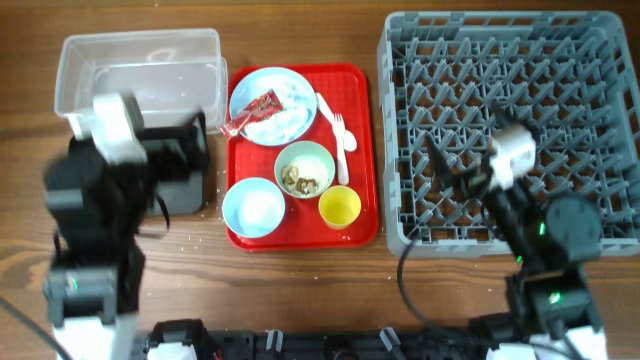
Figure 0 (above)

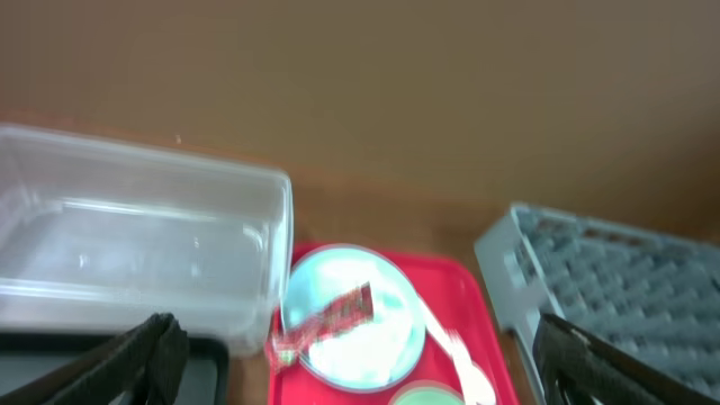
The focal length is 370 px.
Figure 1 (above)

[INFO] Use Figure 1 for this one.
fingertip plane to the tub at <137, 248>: 30 cm
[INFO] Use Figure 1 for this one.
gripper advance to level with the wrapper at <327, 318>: 24 cm
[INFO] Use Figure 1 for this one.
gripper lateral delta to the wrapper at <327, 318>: left 4 cm
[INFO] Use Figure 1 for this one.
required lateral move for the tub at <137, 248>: left
